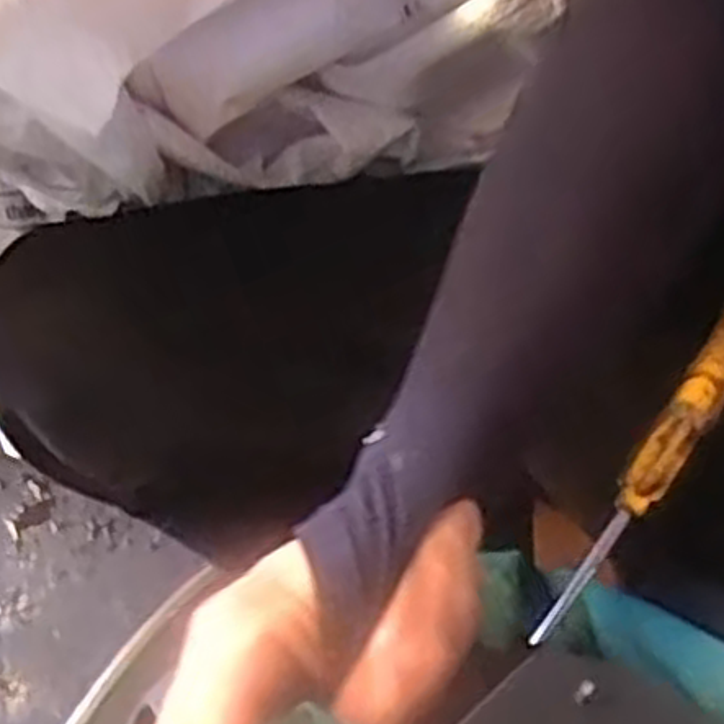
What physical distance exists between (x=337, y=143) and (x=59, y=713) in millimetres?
530

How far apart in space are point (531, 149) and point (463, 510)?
16.5 centimetres

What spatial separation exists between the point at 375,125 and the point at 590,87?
0.105 metres

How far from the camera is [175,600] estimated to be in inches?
32.75

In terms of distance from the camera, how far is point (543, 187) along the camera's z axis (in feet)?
1.464

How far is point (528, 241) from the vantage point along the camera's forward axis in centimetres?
45.2

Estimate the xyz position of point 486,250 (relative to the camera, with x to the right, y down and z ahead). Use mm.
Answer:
(49, -43, 452)

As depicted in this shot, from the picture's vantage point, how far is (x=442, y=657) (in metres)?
0.312

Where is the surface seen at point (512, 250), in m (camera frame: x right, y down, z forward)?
(0.060, -0.043, 0.453)

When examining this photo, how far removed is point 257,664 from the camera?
0.978 feet

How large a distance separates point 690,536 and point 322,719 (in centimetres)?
23.1

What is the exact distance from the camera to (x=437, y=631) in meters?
0.314

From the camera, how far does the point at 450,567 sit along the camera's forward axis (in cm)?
32.5

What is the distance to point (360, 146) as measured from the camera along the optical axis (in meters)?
0.507

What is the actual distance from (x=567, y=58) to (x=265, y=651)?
0.250m

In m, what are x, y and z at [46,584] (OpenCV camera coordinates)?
(-0.236, 0.167, 0.853)

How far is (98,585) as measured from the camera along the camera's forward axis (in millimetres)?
856
